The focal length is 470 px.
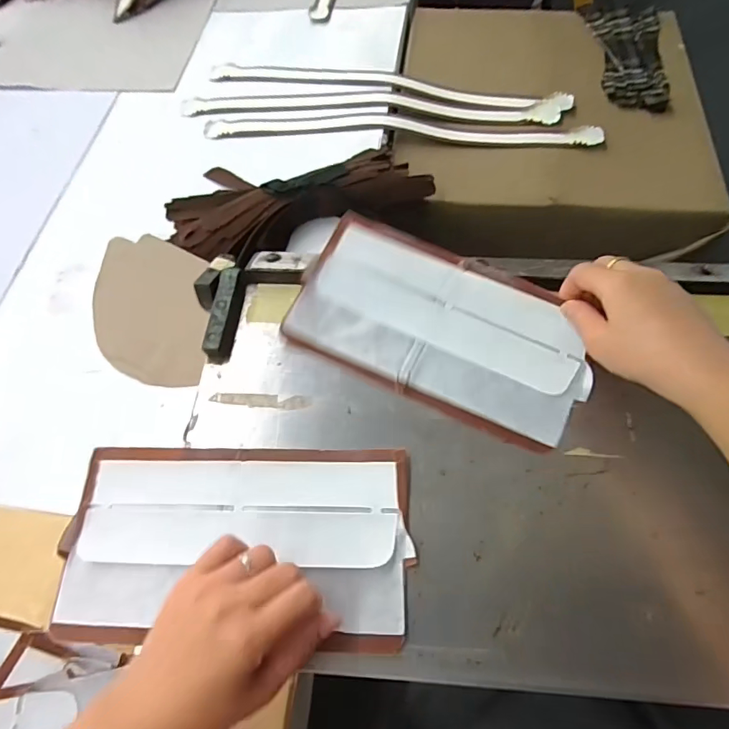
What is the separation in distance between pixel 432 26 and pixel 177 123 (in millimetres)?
465

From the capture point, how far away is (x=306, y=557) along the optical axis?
305 mm

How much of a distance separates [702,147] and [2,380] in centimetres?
97.7

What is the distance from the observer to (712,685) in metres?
0.267

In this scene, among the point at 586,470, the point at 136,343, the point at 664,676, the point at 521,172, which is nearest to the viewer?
the point at 664,676

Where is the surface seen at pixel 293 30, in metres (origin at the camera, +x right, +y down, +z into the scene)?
(-0.125, -0.587, 0.826)

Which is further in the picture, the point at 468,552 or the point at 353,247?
the point at 353,247

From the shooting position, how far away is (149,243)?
603mm

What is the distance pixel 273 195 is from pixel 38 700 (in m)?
0.520

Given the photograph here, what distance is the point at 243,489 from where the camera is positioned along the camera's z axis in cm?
32.9

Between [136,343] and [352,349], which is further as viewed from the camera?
[136,343]

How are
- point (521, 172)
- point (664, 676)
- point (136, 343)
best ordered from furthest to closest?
point (521, 172), point (136, 343), point (664, 676)

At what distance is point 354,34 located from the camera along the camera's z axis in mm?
813

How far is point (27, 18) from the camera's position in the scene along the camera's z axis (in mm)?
877

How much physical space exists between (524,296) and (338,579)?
0.811ft

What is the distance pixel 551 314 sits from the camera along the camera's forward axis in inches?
14.27

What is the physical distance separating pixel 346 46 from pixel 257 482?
784 millimetres

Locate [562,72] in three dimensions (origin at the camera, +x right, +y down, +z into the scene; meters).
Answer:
(0.307, -0.452, 0.727)

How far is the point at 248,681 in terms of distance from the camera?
9.64 inches

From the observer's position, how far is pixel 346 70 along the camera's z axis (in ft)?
2.548

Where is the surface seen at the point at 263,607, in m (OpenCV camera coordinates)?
(-0.054, 0.129, 0.249)

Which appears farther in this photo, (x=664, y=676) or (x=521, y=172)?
(x=521, y=172)

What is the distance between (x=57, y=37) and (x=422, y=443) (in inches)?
40.01
